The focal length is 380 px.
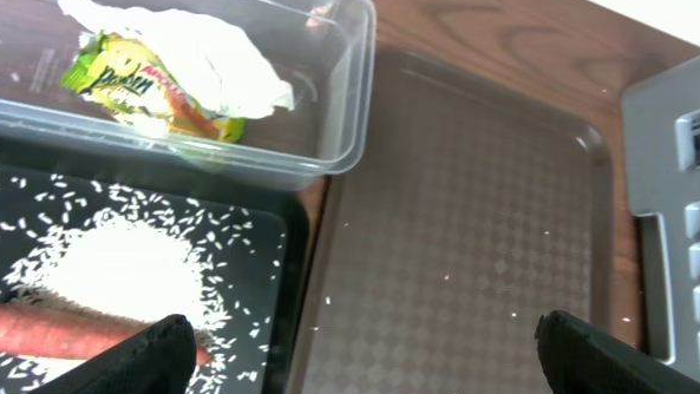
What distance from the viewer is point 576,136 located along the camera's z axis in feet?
1.376

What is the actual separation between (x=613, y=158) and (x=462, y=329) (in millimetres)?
281

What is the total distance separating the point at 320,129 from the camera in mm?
330

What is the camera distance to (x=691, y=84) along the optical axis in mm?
381

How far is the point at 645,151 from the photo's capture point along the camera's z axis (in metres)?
0.413

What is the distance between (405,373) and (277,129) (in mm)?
226

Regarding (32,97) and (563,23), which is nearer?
(32,97)

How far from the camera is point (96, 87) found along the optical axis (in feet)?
0.788

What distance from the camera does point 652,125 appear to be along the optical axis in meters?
0.412

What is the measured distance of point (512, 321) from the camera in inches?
13.67

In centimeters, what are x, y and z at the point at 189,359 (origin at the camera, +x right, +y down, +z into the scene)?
(-4.0, 4.1, 9.8)

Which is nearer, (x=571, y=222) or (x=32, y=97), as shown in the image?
(x=32, y=97)

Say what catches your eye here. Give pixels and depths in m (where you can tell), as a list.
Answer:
- clear tub (338, 104)
- crumpled paper (185, 63): 0.261 m
- black tray (286, 291): 0.293 m
- carrot stick (54, 333): 0.228 m
- brown serving tray (479, 220): 0.360 m
- rice (113, 263): 0.267 m

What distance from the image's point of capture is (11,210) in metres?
0.258

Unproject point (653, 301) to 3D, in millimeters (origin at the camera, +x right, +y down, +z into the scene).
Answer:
(313, 108, 380)

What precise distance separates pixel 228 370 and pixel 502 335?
234mm

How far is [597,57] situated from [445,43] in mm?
219

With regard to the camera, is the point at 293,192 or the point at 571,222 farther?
the point at 571,222
